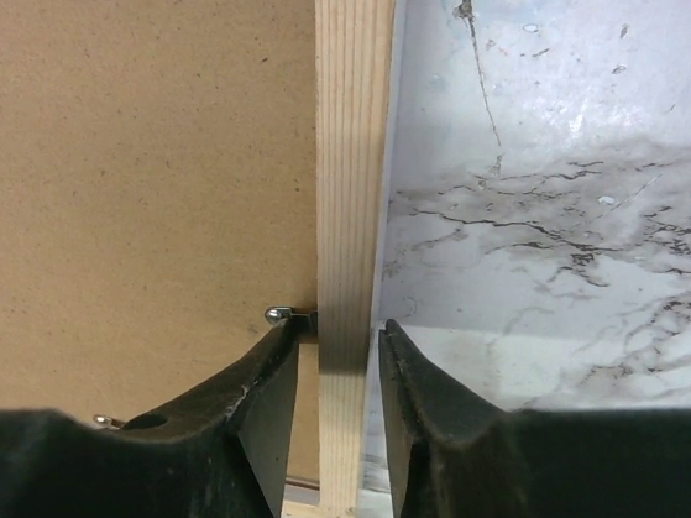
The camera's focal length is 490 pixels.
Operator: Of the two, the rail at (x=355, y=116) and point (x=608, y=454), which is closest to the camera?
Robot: Point (x=608, y=454).
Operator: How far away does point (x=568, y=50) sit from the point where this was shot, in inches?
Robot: 4 inches.
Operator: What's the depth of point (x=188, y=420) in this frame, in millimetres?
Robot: 74 millimetres.
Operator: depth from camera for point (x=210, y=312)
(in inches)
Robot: 6 inches.
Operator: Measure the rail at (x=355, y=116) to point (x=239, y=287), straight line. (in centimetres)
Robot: 7 centimetres.
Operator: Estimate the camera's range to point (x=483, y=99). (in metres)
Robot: 0.11 metres.
